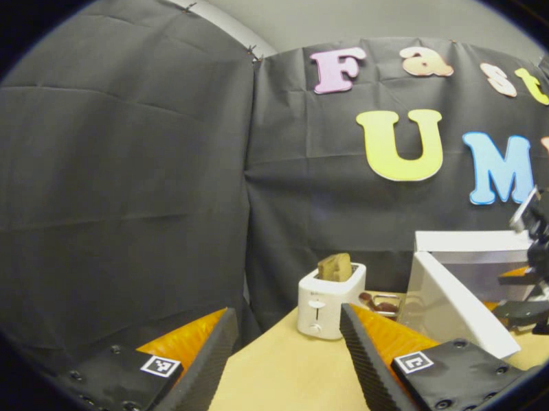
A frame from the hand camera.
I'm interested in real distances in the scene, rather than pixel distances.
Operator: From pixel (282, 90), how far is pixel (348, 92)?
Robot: ~34.4 cm.
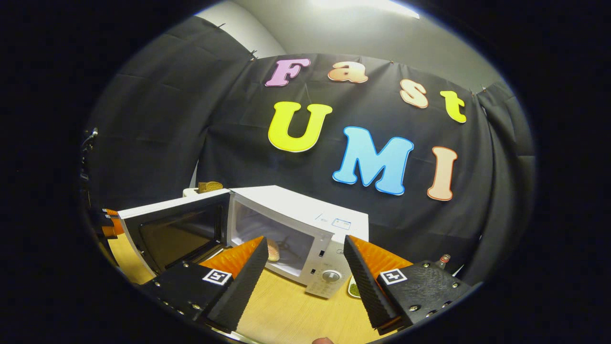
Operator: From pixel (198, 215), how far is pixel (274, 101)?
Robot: ~83.6 cm.
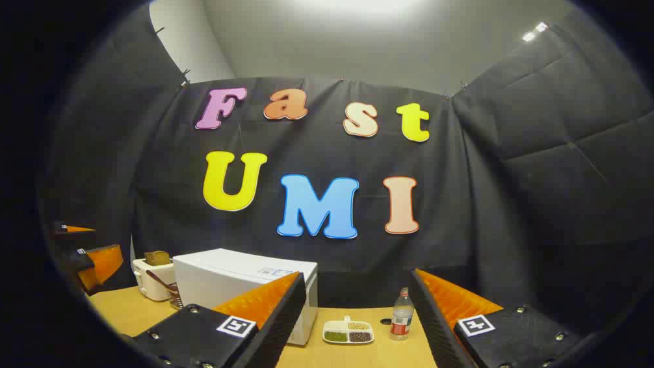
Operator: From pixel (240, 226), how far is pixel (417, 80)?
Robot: ~269.1 cm.
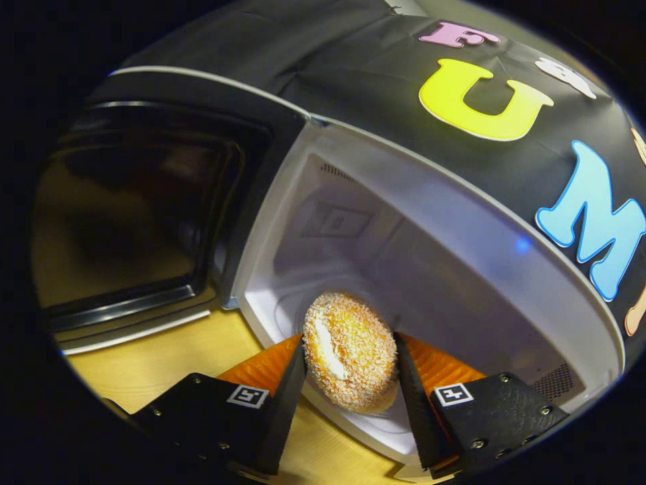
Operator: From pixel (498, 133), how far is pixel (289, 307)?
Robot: ~54.2 cm.
